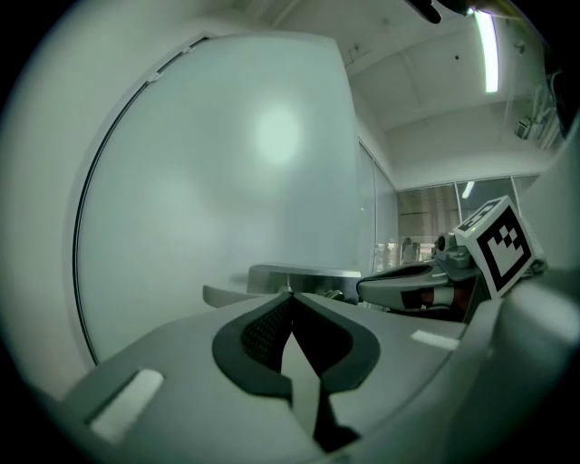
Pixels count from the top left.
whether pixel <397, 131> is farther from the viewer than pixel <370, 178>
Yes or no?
Yes.
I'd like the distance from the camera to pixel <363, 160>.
1.3 m.
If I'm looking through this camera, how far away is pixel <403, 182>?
2.2 m.
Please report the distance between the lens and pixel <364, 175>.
1.3 m.
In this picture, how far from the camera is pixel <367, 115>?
1.6 m.
